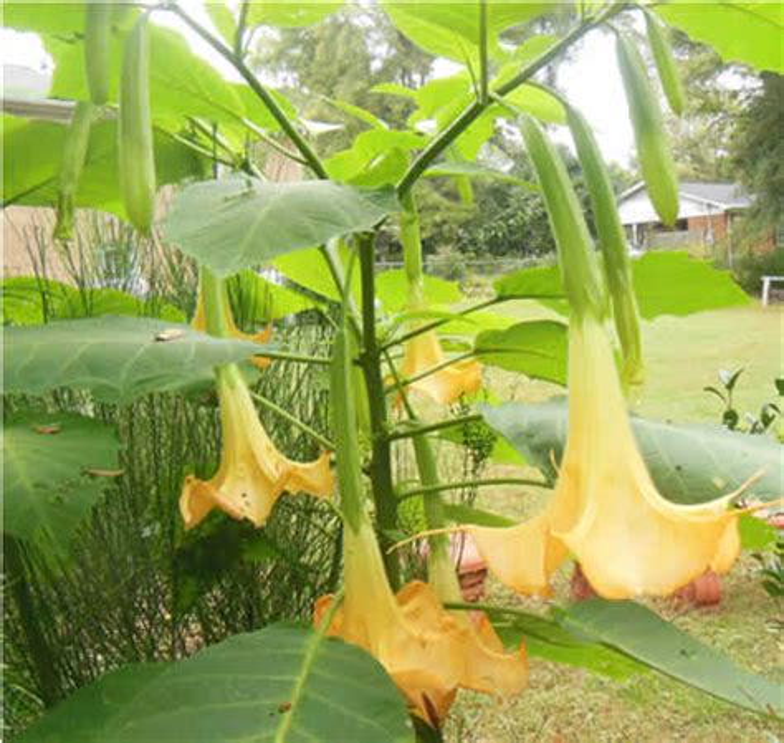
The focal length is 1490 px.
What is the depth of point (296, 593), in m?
1.569
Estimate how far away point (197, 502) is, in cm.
109.7
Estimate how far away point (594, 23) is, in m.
0.994
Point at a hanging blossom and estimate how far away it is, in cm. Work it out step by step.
Location: (611, 500)
Edge pixels: (574, 318), (634, 596)
Size in pixels = √((634 − 574)² + (596 − 318)²) = 284 px
Physical size ≈ 16.0 cm
Distance = focal length × physical size ÷ size in pixels = 1490 × 16.0 ÷ 284 = 83.9 cm
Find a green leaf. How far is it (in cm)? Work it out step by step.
Location: (240, 699)
Edge pixels: (19, 738), (396, 689)
Size in pixels = √((396 − 19)² + (738 − 689)²) = 380 px
Physical size ≈ 24.0 cm
Distance = focal length × physical size ÷ size in pixels = 1490 × 24.0 ÷ 380 = 94.1 cm
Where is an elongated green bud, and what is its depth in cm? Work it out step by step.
Location: (611, 245)
Edge pixels: (574, 110), (640, 381)
Size in pixels = √((640 − 574)² + (381 − 110)²) = 279 px
Physical size ≈ 16.9 cm
Distance = focal length × physical size ÷ size in pixels = 1490 × 16.9 ÷ 279 = 90.3 cm
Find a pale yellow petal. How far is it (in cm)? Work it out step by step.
Location: (248, 465)
Edge pixels: (234, 368), (258, 525)
Size in pixels = √((258 − 234)² + (525 − 368)²) = 159 px
Physical size ≈ 12.0 cm
Distance = focal length × physical size ÷ size in pixels = 1490 × 12.0 ÷ 159 = 112.5 cm
